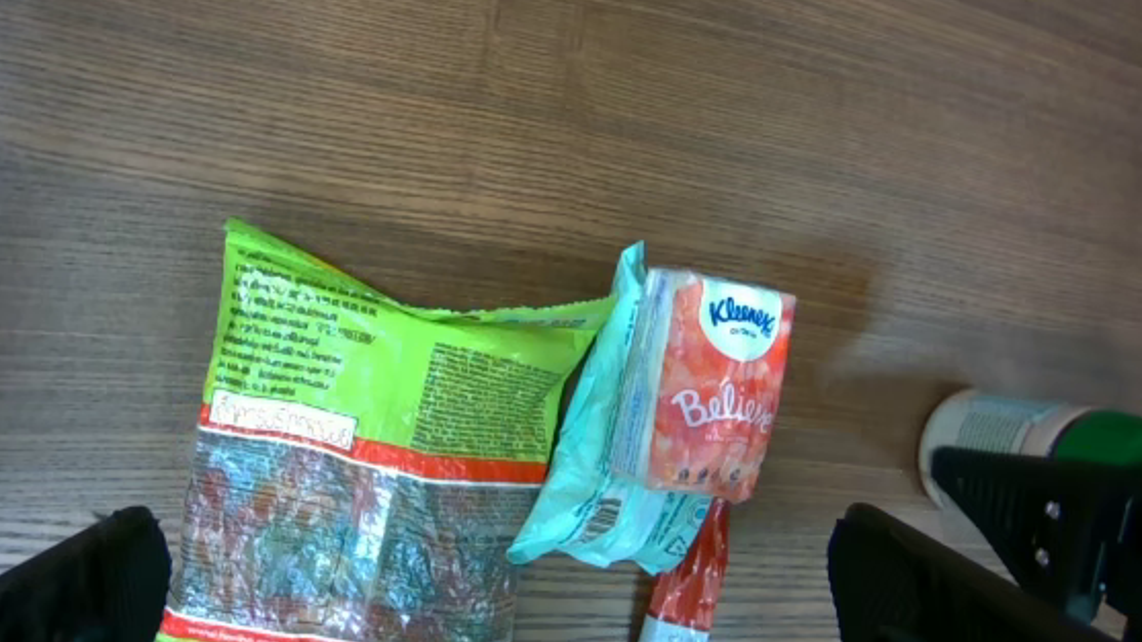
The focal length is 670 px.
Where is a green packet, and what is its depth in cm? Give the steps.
Location: (374, 435)
Endpoints: (195, 447), (528, 508)
Span in pixels = sqrt((528 - 195)^2 + (508 - 447)^2) = 339 px
Real span ≈ 12.0 cm
Distance from the camera = focal length * real span / span in pixels = 670 * 12.0 / 339 = 23.7 cm
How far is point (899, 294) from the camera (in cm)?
32.5
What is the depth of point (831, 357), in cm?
31.5
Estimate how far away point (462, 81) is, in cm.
26.2
